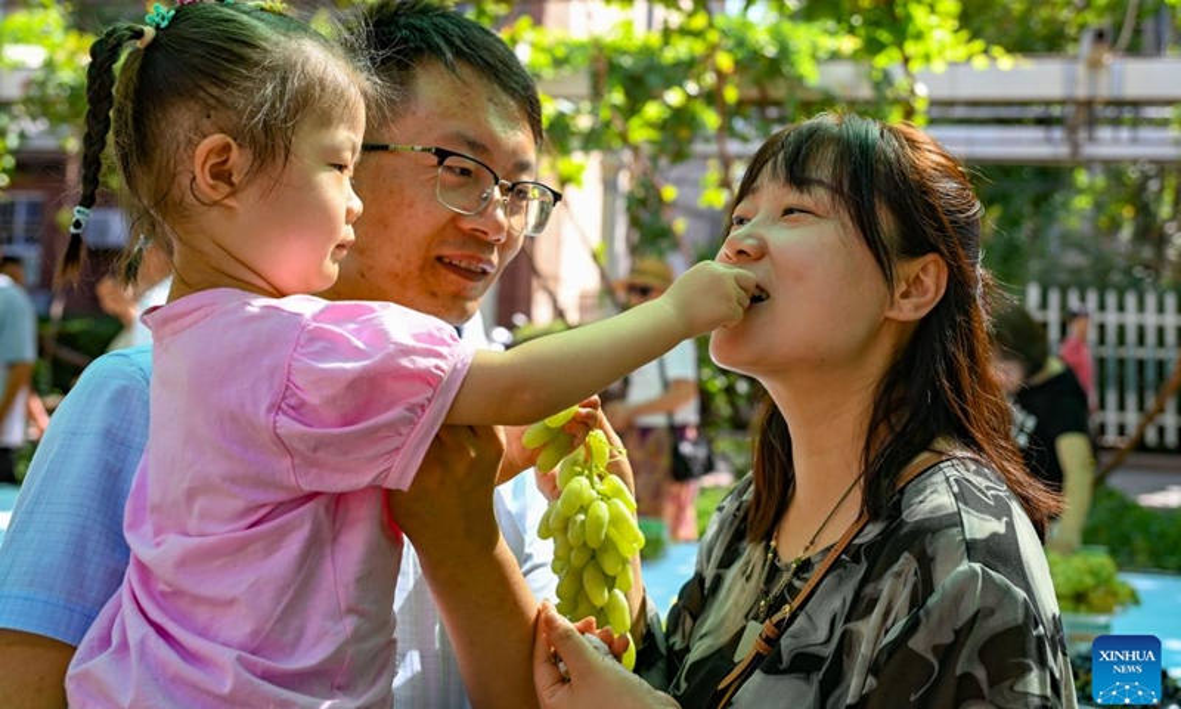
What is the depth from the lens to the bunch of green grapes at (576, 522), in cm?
175.1
